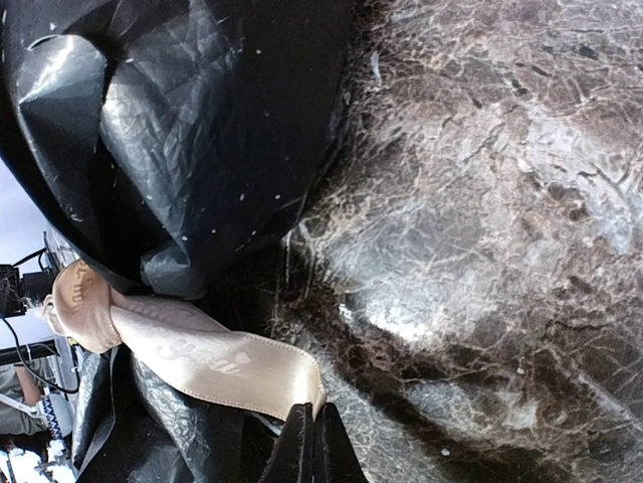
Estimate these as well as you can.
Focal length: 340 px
What's the distance from my viewpoint to pixel (160, 392)? Roughly is fine. Spell it out. Ten centimetres.
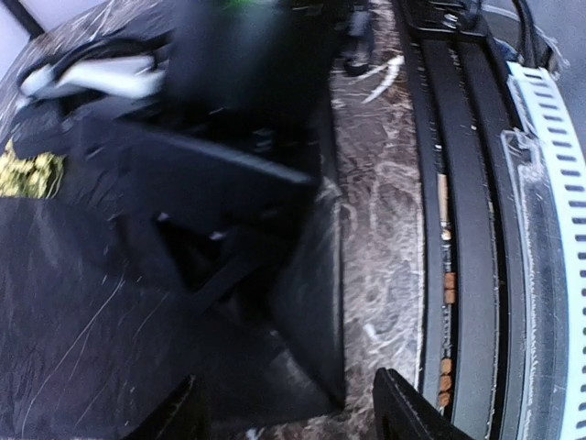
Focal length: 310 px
What's the distance from my viewpoint to pixel (507, 153)? Roughly is fine. Spell it out. Sixteen centimetres.
